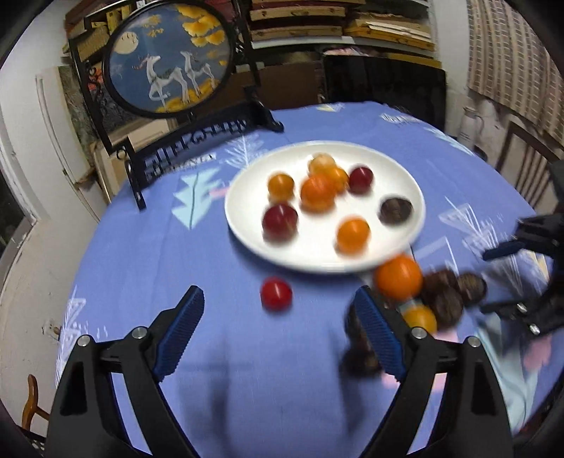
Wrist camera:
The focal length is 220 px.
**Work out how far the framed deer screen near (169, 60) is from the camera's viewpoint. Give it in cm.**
30.0 cm

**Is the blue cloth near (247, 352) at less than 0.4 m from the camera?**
yes

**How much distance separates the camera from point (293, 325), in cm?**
18.1 cm

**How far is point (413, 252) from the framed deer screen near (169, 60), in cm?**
54.3 cm

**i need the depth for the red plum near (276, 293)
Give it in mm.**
182 mm

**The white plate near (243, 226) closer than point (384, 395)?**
no

